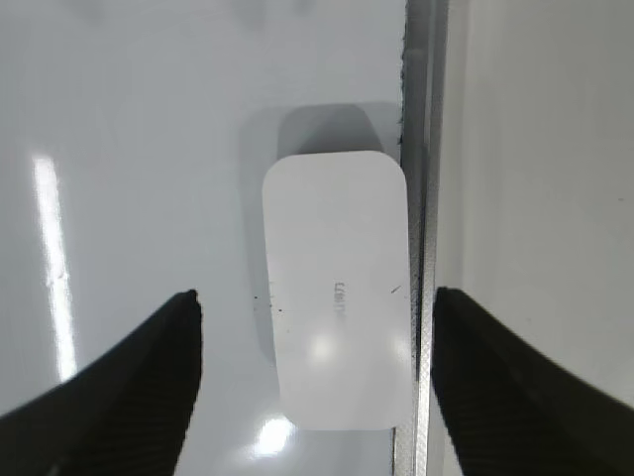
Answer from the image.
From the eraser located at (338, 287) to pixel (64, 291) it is fourteen centimetres.
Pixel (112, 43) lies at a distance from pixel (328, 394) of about nineteen centimetres.
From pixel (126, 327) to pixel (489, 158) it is twenty centimetres.
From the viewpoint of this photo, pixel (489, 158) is twenty-three centimetres away.
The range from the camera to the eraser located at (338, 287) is twenty-two centimetres.
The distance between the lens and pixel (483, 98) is twenty-two centimetres.
